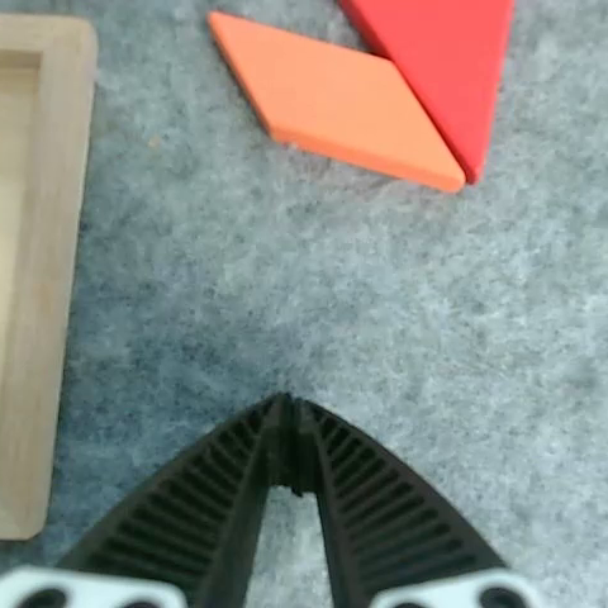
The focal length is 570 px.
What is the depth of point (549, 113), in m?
0.147
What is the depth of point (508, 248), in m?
0.142
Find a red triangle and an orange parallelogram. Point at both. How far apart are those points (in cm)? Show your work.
Red triangle: pixel (447, 44), depth ≈ 14.1 cm
Orange parallelogram: pixel (340, 101), depth ≈ 13.7 cm
Gap across the image ≈ 3.1 cm
Depth gap = 14.1 − 13.7 = 0.4 cm
Straight-line distance = √(gap across the image² + depth gap²) = √(3.1² + 0.4²) = 3.1 cm
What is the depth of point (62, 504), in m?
0.131
